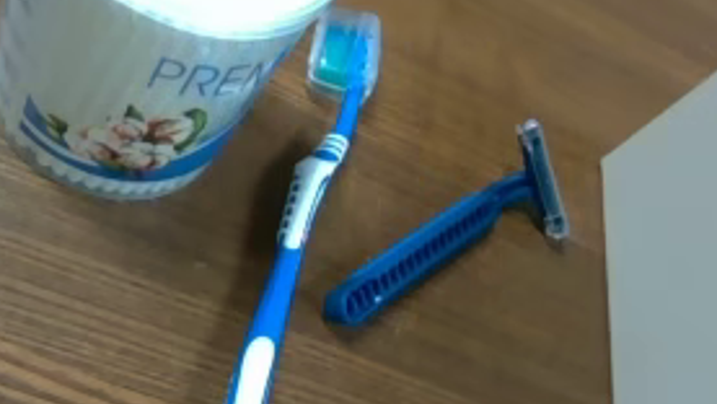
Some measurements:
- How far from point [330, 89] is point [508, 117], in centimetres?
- roughly 8.3 centimetres
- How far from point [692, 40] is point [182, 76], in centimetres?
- roughly 34.1 centimetres
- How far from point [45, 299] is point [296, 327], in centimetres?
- roughly 7.2 centimetres
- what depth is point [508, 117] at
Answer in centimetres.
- I'd say 34.5 centimetres.
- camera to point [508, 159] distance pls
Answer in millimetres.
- I'd estimate 331 millimetres.
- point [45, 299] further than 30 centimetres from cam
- No.
